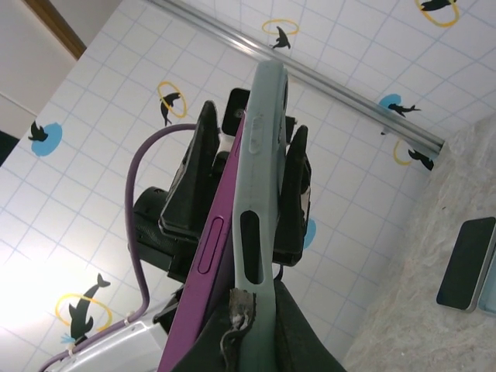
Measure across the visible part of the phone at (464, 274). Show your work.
Physical span: about 14.4 cm
Opposite edges: (453, 308), (483, 218)
Span in pixels = sqrt((483 - 453)^2 + (308 - 218)^2) = 95 px
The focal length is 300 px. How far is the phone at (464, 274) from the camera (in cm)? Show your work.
Depth = focal length * physical span / span in pixels = 300 * 14.4 / 95 = 45.5 cm
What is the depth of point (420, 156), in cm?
80.4
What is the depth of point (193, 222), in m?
0.184
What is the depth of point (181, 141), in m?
0.786
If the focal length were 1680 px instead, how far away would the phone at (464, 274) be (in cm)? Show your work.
Depth = focal length * physical span / span in pixels = 1680 * 14.4 / 95 = 254.7 cm
